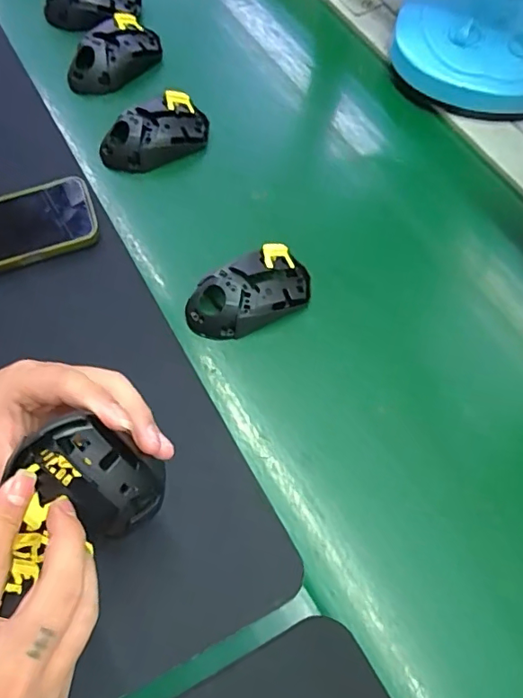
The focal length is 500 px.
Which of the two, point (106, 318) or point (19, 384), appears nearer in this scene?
point (19, 384)

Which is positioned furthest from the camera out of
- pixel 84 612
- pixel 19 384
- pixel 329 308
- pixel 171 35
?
pixel 171 35

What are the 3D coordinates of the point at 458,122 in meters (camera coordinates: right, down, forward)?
(0.206, -0.233, 0.610)

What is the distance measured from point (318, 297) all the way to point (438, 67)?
0.257m

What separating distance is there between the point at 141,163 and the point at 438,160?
0.313 meters

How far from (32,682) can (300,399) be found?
440 mm

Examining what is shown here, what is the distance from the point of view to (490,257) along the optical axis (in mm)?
548

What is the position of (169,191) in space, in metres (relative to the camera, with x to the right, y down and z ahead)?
(-0.131, -0.206, 0.713)

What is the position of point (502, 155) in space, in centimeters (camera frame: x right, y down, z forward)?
(24.4, -19.1, 58.8)

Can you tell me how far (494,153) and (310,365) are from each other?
0.939 feet

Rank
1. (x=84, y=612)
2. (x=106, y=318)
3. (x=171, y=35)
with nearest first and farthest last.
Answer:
(x=84, y=612) < (x=106, y=318) < (x=171, y=35)

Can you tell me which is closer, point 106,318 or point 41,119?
point 106,318

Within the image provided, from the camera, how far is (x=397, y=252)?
584 millimetres

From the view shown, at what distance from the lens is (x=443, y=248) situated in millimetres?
563

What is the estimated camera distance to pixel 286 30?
2.279ft

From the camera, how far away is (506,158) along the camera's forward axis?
1.926ft

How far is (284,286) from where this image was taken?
1.558ft

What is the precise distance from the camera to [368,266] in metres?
0.593

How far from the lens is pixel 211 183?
27.01 inches

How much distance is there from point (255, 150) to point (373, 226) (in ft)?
0.599

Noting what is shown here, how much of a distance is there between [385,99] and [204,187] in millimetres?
231

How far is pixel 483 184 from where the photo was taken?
577mm

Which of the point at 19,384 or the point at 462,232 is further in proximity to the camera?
the point at 462,232
